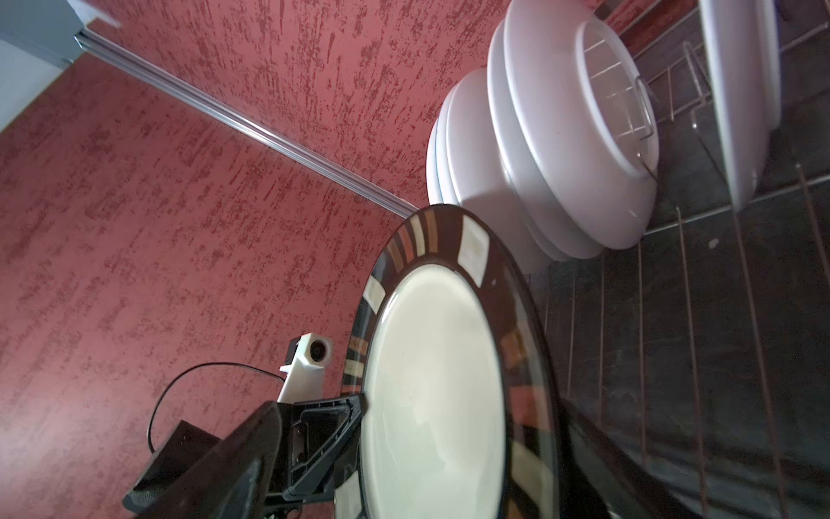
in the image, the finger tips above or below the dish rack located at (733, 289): Below.
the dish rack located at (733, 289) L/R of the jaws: Right.
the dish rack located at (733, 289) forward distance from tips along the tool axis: 4.1in.
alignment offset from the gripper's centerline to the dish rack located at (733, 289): Right 8.9in; down 0.9in.
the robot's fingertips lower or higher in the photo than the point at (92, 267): Lower.
